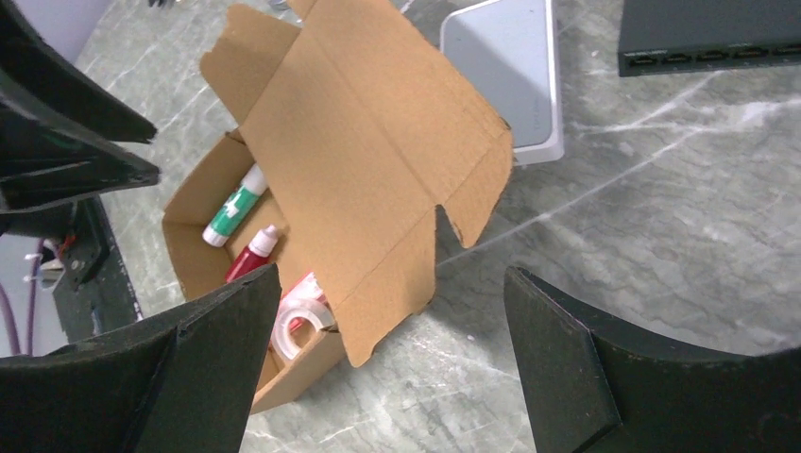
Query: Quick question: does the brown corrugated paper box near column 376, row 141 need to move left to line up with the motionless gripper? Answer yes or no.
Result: no
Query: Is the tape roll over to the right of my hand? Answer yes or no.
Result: no
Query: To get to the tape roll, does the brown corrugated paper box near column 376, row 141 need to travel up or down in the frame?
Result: down
